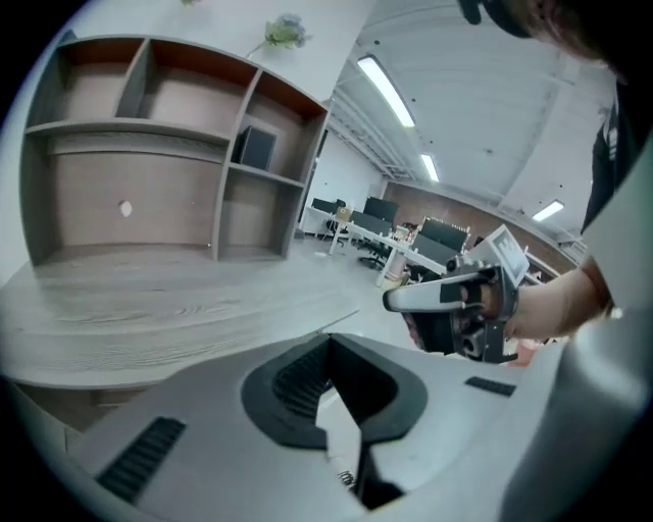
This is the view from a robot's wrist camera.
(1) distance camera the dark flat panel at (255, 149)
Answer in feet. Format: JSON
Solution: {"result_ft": 1.1}
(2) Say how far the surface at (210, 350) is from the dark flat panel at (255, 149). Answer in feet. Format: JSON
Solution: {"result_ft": 1.5}
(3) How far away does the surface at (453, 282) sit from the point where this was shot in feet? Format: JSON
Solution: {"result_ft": 0.4}
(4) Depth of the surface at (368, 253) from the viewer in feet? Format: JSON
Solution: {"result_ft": 14.2}
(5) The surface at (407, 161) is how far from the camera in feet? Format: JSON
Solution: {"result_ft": 11.3}
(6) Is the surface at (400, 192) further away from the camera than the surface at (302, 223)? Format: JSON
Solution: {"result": true}
